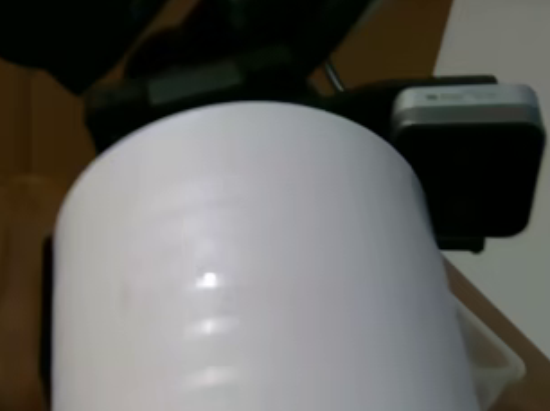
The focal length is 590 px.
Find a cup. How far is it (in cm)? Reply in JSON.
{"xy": [257, 377], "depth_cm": 7.6}
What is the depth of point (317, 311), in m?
0.081
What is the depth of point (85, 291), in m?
0.094
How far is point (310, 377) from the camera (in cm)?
7.6
